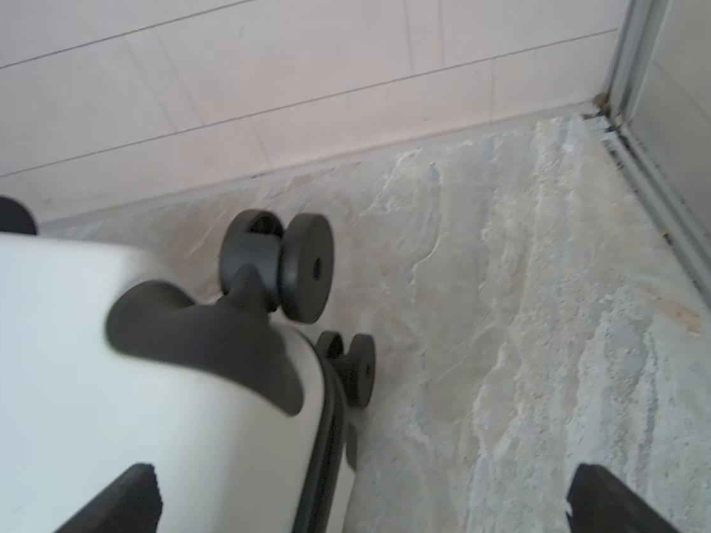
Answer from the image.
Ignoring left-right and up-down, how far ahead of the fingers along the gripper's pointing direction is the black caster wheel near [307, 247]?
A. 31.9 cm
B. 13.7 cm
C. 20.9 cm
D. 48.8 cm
B.
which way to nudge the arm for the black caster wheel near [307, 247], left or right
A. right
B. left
B.
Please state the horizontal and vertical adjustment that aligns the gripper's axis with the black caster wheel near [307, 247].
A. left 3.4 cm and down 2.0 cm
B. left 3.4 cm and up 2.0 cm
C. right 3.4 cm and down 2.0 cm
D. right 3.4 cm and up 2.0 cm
A.
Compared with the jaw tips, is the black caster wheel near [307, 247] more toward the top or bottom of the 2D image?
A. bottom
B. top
B.
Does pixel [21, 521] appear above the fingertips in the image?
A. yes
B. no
B.
